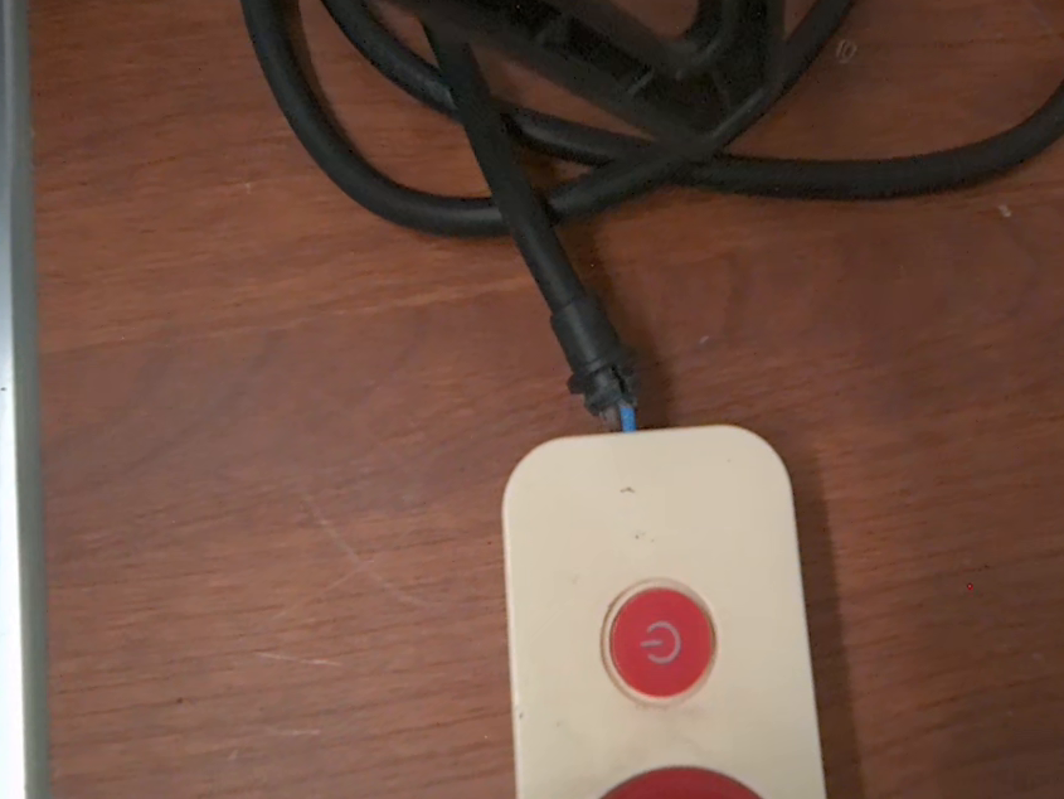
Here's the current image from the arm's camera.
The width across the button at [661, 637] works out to 1.6 cm.
